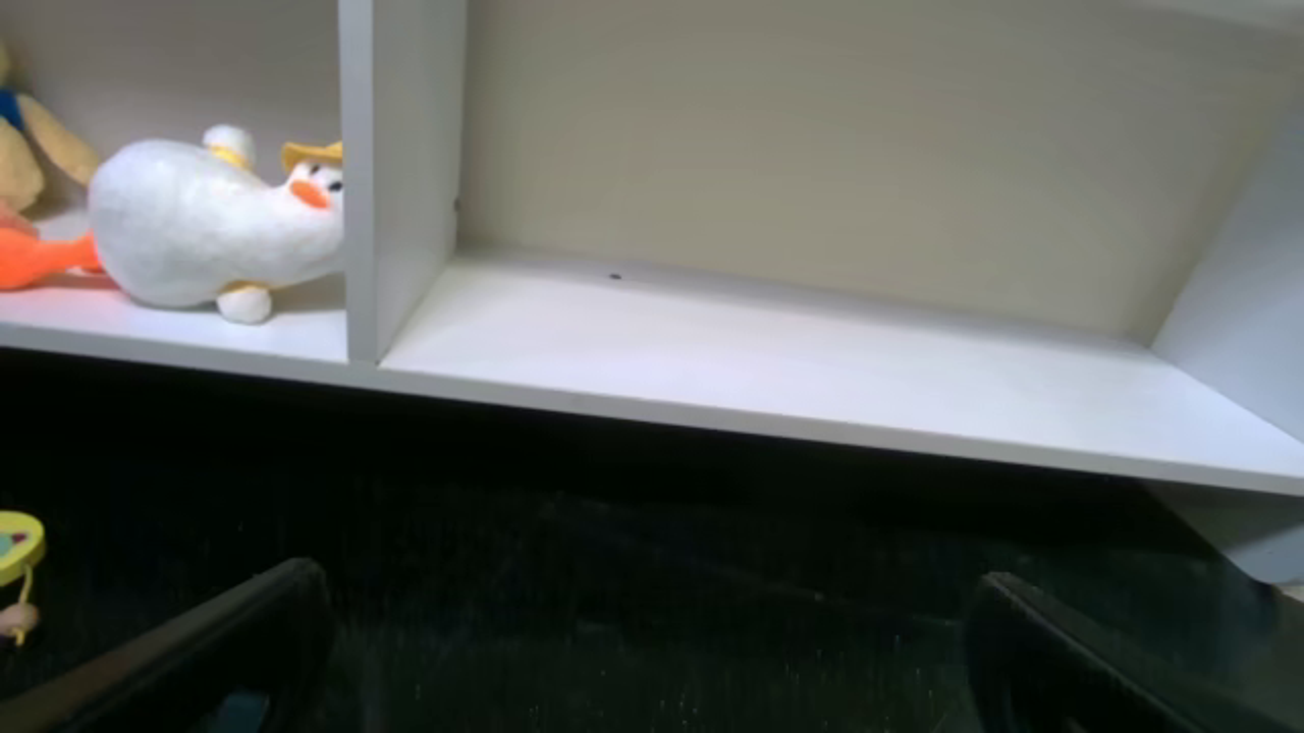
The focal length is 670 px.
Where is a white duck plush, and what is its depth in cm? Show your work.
Pixel: (210, 237)
Opposite edges: (215, 127), (215, 306)
Size in the image = 306 − 127 = 179 px
True size ≈ 8.4 cm
Depth = focal length × true size / size in the image = 670 × 8.4 / 179 = 31.4 cm
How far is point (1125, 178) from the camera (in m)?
0.485
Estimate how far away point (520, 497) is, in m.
0.387
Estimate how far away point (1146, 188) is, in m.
0.489
